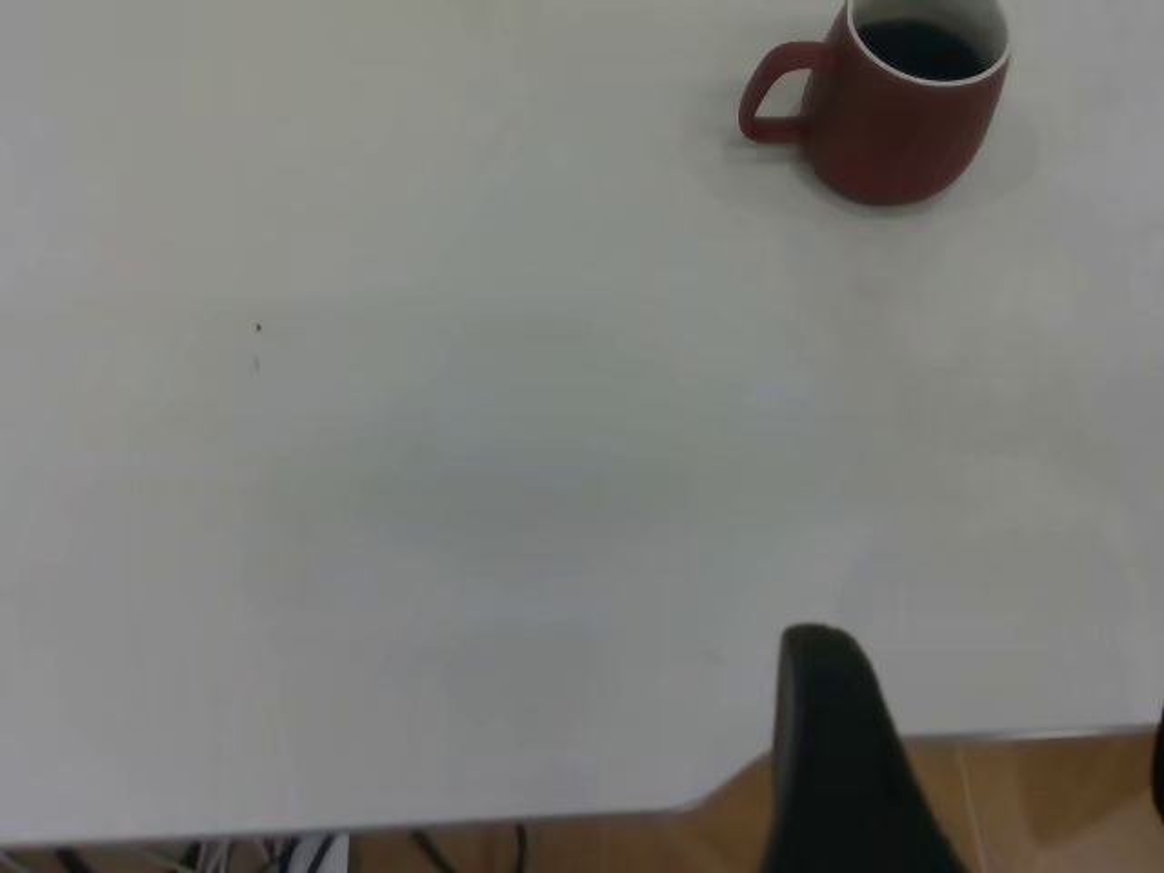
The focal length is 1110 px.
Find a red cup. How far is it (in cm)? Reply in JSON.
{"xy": [886, 135], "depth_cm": 53.8}
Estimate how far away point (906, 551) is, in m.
0.50
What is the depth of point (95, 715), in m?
0.46
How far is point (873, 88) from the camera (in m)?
0.52
